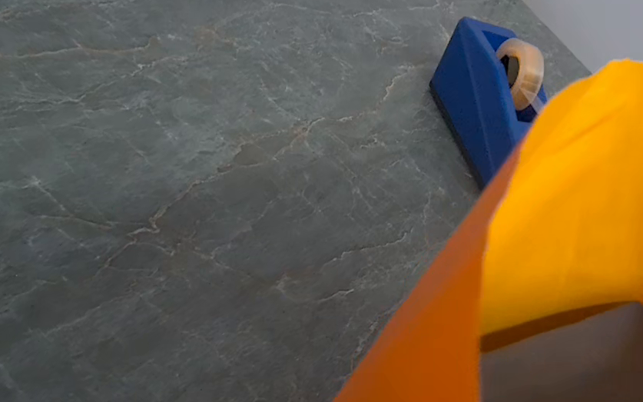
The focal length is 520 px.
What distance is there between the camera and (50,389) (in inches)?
9.23

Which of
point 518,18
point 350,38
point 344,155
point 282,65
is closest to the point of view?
point 344,155

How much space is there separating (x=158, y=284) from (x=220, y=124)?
0.121 metres

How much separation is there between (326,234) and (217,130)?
0.302 ft

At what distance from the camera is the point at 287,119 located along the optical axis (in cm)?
38.9

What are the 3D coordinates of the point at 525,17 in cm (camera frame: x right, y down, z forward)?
(27.1, -22.8, 68.3)

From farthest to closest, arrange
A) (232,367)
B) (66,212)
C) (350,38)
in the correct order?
(350,38), (66,212), (232,367)

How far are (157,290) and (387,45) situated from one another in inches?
12.52

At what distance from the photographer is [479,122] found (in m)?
0.406

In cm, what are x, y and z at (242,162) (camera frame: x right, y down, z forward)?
(-4.3, -2.0, 34.9)

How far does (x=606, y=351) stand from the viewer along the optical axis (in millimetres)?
145

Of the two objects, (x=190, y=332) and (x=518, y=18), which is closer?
(x=190, y=332)

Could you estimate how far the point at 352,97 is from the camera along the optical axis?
43.1 cm

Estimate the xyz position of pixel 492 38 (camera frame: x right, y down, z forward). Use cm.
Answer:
(14.5, -12.7, 43.7)

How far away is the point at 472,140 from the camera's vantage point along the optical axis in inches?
16.31

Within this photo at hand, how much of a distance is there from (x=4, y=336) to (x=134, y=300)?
0.153 feet

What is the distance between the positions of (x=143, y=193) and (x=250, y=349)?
0.332ft

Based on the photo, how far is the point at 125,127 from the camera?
13.42 inches

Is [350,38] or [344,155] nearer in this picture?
[344,155]

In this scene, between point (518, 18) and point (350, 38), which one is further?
point (518, 18)

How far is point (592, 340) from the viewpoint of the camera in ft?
0.486

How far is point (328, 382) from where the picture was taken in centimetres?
26.1

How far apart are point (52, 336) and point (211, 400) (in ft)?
0.219
